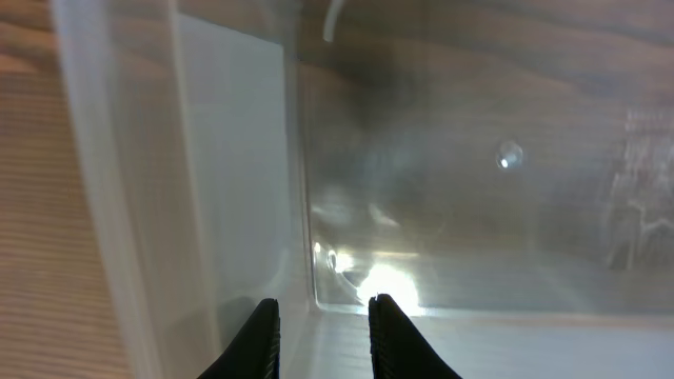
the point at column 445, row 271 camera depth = 16 cm
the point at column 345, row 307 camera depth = 17 cm
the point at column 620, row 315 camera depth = 16 cm
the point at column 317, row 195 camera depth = 15 cm
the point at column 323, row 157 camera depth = 15 cm
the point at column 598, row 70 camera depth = 13 cm
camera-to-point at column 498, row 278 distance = 16 cm
